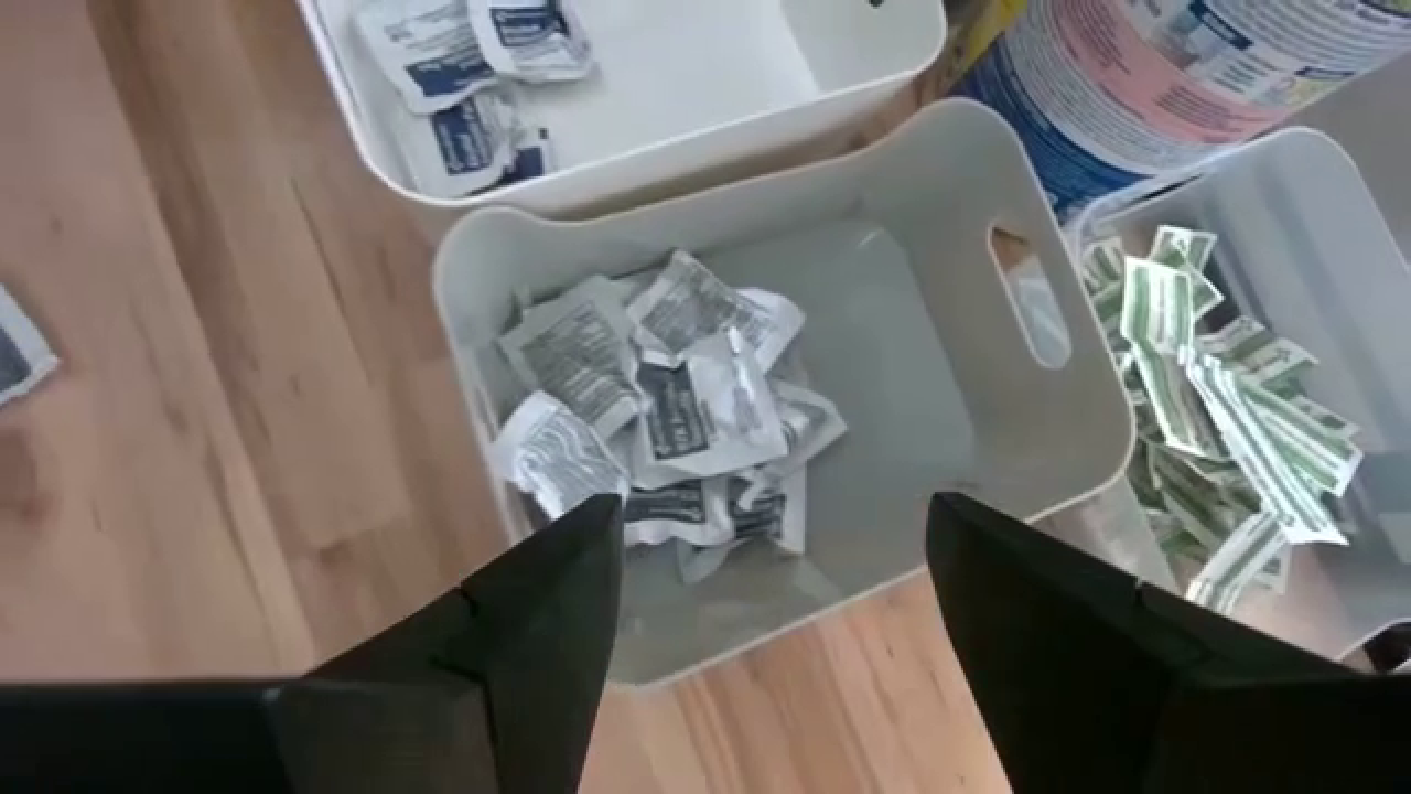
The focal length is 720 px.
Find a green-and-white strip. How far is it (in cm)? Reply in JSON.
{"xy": [1158, 309], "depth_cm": 28.9}
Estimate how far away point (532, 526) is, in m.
0.212
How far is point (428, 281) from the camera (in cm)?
26.7
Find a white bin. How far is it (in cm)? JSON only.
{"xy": [854, 232], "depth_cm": 30.4}
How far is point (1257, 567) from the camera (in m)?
0.290
